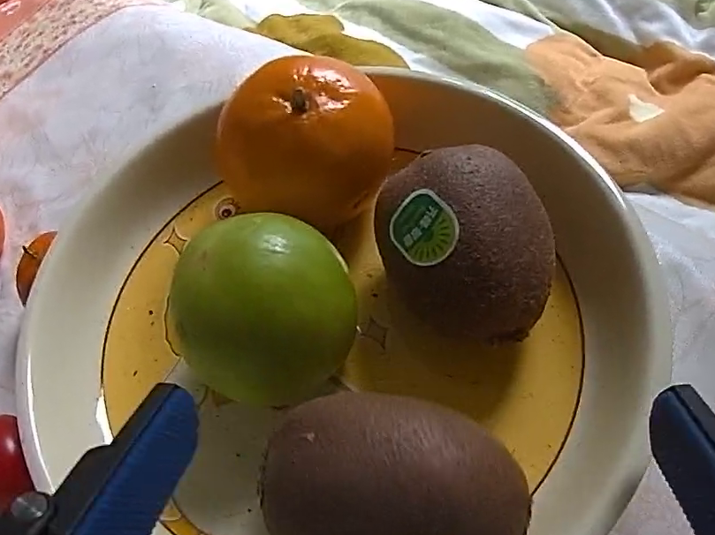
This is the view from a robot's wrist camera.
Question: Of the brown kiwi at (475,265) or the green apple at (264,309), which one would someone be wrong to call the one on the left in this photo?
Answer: the brown kiwi

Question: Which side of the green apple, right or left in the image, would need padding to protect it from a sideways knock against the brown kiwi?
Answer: right

